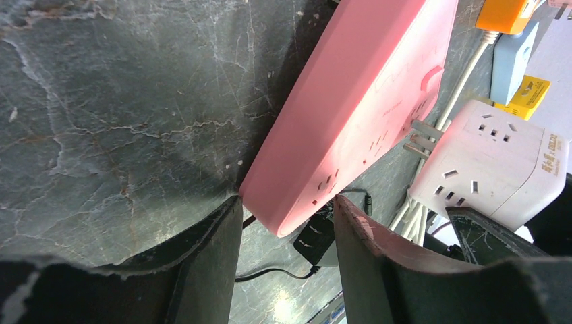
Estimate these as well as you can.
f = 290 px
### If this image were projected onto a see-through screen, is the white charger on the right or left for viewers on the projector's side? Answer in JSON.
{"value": "right"}

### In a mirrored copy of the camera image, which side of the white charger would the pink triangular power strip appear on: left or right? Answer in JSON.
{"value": "right"}

